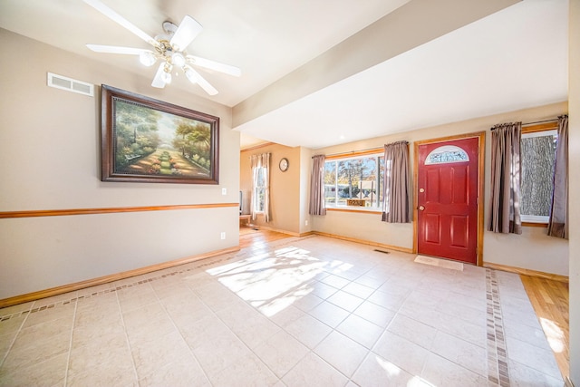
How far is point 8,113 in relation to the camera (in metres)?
1.93

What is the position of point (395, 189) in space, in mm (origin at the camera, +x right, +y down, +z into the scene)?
(2043, -70, 3820)

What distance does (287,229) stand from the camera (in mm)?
5340

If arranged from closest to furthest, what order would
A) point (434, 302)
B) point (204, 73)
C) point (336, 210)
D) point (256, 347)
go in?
point (256, 347) < point (434, 302) < point (204, 73) < point (336, 210)

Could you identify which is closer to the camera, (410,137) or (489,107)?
(489,107)

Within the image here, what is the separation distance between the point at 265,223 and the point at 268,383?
4.89m

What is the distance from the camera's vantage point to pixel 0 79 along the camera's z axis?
1890 millimetres

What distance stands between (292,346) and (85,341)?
156cm

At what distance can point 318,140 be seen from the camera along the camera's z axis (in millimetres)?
4570

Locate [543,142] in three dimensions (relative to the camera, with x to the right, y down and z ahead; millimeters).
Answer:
(3520, -705, 2744)

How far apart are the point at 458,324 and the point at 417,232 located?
2212mm

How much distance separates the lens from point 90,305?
1.94 meters

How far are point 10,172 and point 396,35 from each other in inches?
150

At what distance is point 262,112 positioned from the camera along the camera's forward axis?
2973 mm

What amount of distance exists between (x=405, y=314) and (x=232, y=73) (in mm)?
2779

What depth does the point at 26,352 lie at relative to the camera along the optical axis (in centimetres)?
138

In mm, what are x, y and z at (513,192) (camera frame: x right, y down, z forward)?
(3180, -13, 2811)

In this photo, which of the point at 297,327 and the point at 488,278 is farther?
the point at 488,278

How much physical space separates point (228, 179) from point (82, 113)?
1.96 meters

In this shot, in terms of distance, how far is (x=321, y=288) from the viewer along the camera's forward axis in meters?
2.34

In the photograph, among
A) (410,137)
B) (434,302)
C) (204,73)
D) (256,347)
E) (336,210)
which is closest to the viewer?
(256,347)

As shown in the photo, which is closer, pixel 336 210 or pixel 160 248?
pixel 160 248

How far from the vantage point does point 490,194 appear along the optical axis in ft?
9.84
